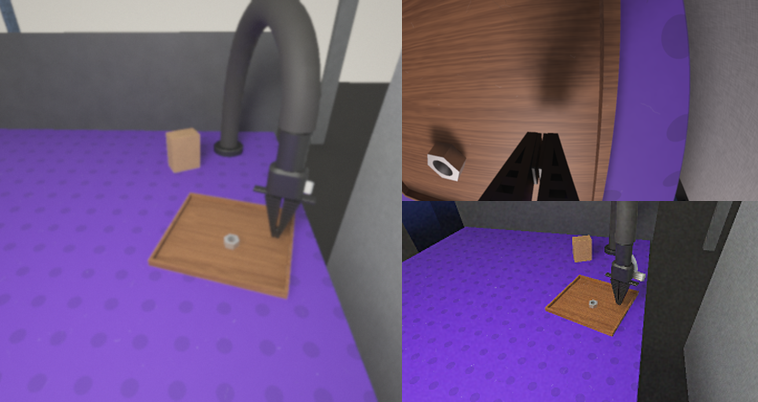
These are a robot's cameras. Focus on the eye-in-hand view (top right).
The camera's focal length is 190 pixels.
Operator: When you look at this photo, can you tell me which of the two, the surface at (522, 38) or the surface at (421, 121), is positioned farther away from the camera that took it?
a. the surface at (421, 121) b. the surface at (522, 38)
Robot: a
Operator: I'd like the distance from the camera to the surface at (584, 0).
a. 10.1 cm b. 21.7 cm c. 6.9 cm d. 14.8 cm
Robot: c
Operator: Is the gap between the camera and the surface at (580, 109) smaller than 4.7 cm?
a. No b. Yes
Robot: a
Operator: between the surface at (641, 199) and the nut at (448, 157) which is further from camera
a. the nut at (448, 157) b. the surface at (641, 199)
Robot: b
Operator: What depth would a depth sensor at the camera report for the surface at (494, 169)?
a. 46.9 cm b. 12.1 cm c. 23.8 cm
Robot: b
Operator: Depth of the tray at (480, 66) from the viewer?
a. 8.1 cm b. 15.8 cm
Robot: a
